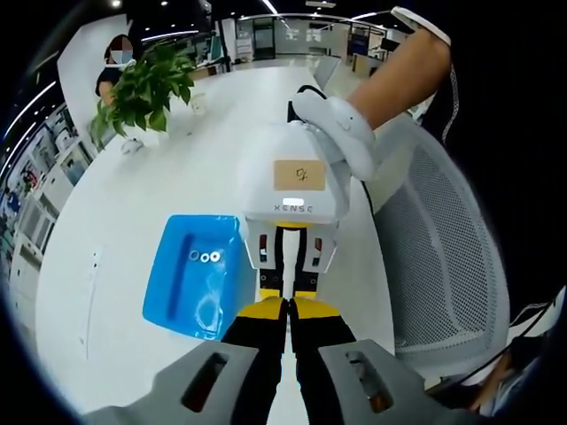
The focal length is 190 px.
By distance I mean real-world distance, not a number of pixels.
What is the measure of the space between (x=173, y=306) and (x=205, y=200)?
20.8 cm

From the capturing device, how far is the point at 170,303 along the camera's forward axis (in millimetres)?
218

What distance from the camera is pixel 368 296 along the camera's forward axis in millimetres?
233

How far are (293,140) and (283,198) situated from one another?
32 mm

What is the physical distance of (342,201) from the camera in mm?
100

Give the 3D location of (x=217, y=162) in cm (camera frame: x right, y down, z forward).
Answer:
(-16.8, -12.3, 41.4)

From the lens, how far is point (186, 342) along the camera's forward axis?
0.190 m

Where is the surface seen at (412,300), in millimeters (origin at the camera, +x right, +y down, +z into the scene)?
(198, 138, 226)

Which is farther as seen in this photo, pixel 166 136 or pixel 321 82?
pixel 321 82

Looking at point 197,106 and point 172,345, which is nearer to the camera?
point 172,345

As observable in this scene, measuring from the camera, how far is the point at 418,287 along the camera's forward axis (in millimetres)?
224

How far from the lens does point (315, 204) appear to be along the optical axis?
3.71 inches

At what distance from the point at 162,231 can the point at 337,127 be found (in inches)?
13.80

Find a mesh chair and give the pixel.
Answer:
(444, 258)

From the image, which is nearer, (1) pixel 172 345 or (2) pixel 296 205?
(2) pixel 296 205

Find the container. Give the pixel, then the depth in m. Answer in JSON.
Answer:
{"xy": [168, 287], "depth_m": 0.227}

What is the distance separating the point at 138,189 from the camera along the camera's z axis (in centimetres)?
37.4

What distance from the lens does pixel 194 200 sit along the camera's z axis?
34.5cm

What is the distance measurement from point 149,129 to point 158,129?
0.089m
